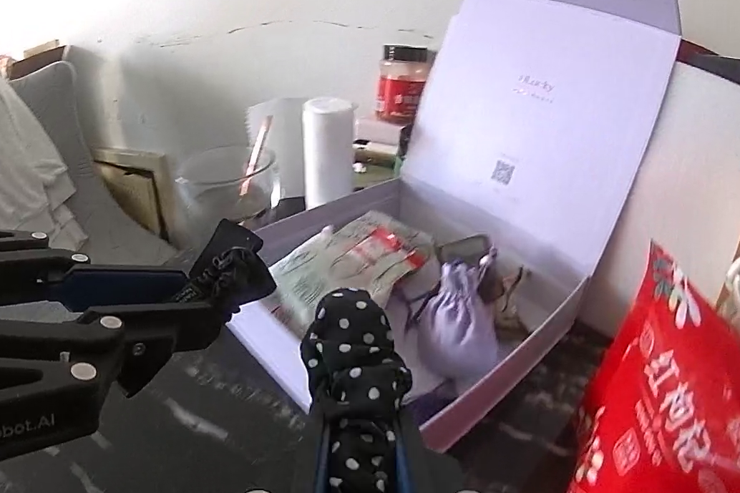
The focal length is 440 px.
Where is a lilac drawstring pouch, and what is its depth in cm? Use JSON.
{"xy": [458, 347], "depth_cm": 28.8}
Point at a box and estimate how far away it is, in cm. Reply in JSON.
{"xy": [549, 79], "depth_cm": 32.5}
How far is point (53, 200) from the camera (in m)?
0.756
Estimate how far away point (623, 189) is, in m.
0.297
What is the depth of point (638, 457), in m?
0.183
